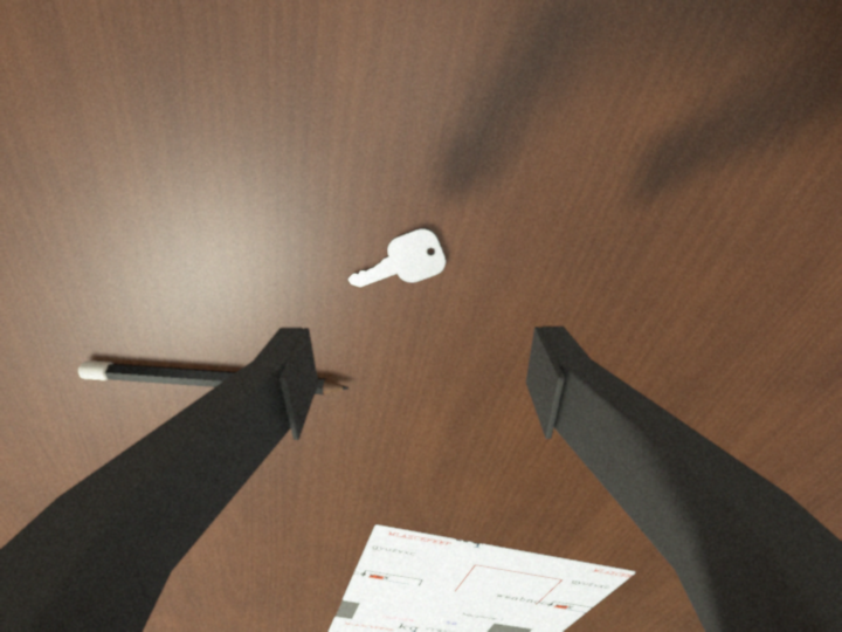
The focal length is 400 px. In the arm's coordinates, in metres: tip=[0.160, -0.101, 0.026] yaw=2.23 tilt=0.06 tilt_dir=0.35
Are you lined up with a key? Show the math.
Key: pixel (406, 259)
Where the gripper would land: (424, 261)
Gap right in the picture ≈ -0.007 m
Gap up in the picture ≈ 0.002 m
Picture right, in the arm's axes = (cos(yaw), sin(yaw)) = (cos(2.23), sin(2.23)) = (-0.612, 0.790)
Picture up, in the arm's axes = (-sin(yaw), cos(yaw)) = (-0.790, -0.612)
Move = gap right × picture right + gap up × picture up = -0.007 × (-0.612, 0.790) + 0.002 × (-0.790, -0.612) = (0.003, -0.007) m
Goal = tip + move = (0.160, -0.101) + (0.003, -0.007) = (0.163, -0.108) m
Distance to move = √(0.003² + (-0.007)²) = 0.008 m
Lined up (within 0.02 m)? 0.008 < 0.02, so yes
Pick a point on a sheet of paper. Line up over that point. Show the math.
Sheet of paper: pixel (466, 588)
Where the gripper would land: (424, 261)
Gap right in the picture ≈ 0.034 m
Gap up in the picture ≈ -0.300 m
Picture right, in the arm's axes = (cos(yaw), sin(yaw)) = (cos(2.23), sin(2.23)) = (-0.612, 0.790)
Picture up, in the arm's axes = (-sin(yaw), cos(yaw)) = (-0.790, -0.612)
Move = gap right × picture right + gap up × picture up = 0.034 × (-0.612, 0.790) + (-0.300) × (-0.790, -0.612) = (0.216, 0.210) m
Goal = tip + move = (0.160, -0.101) + (0.216, 0.210) = (0.376, 0.109) m
Distance to move = √(0.216² + 0.210²) = 0.301 m
Lined up already (within 0.02 m)? 0.301 ≥ 0.02, so no
